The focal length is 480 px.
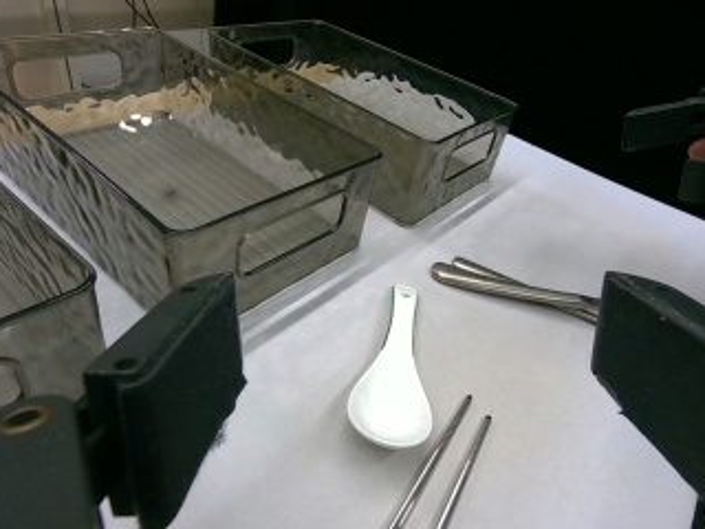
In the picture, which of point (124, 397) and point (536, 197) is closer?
point (124, 397)

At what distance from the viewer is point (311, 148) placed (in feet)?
1.16

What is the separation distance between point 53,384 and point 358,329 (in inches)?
6.12

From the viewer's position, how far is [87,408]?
0.07 metres

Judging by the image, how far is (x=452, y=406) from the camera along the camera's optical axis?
0.26 m

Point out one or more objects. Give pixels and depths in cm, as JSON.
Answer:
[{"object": "spoon", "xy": [393, 391], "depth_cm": 25.7}]

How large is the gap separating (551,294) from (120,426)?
0.32m

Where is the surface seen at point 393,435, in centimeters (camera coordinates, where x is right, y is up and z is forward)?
(2.0, -8.2, 22.9)

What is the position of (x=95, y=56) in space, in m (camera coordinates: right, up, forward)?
(-0.207, 0.169, 0.397)

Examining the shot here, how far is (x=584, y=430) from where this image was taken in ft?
0.85

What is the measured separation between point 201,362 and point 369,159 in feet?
0.76

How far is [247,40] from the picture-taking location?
48.6 centimetres

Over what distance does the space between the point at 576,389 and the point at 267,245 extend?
0.22 meters

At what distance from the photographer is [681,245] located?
43.7cm

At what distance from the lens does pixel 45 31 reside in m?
1.41

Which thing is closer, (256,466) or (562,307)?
(256,466)

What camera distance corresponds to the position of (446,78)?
0.47m
